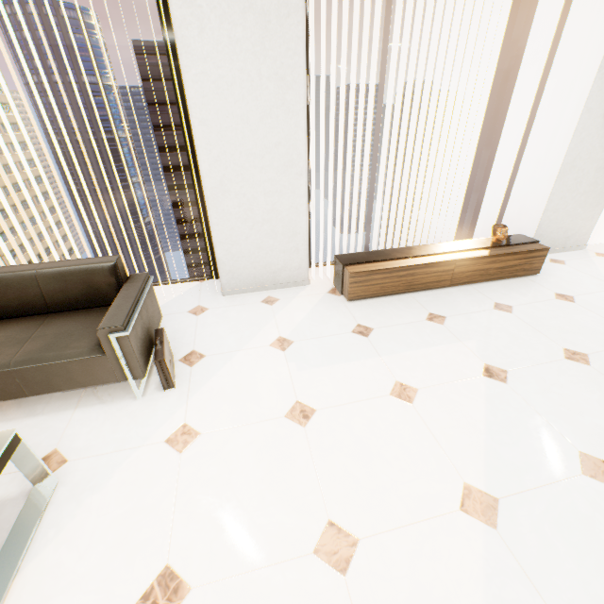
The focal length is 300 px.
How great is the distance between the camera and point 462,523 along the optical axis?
4.75 feet

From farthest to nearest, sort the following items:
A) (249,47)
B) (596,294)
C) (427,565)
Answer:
(596,294), (249,47), (427,565)

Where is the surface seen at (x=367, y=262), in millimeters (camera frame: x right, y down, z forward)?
(691, -413, 3184)

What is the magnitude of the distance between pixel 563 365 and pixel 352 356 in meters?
1.61

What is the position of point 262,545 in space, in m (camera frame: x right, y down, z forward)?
(-0.18, 1.12, 1.39)

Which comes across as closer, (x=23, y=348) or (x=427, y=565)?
(x=427, y=565)

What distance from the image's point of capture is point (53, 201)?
7281 centimetres

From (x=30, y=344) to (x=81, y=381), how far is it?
0.41m

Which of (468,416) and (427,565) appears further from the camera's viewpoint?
(468,416)

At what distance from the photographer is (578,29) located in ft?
10.3

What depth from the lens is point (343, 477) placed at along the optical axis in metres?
1.65

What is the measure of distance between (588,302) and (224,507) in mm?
3799

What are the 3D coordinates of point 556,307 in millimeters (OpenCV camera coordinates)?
(2541, 52, 3018)

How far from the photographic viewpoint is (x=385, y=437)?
1.84 meters

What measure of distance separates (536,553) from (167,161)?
199 ft

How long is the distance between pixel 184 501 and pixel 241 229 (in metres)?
2.31

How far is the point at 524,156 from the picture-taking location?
382 centimetres

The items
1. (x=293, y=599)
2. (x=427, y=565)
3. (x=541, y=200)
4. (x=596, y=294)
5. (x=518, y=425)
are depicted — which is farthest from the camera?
(x=541, y=200)

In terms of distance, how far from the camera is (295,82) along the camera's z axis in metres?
2.54

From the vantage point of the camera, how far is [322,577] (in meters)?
1.29

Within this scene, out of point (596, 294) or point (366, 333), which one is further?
point (596, 294)

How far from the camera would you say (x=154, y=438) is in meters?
1.88

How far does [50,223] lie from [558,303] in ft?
305
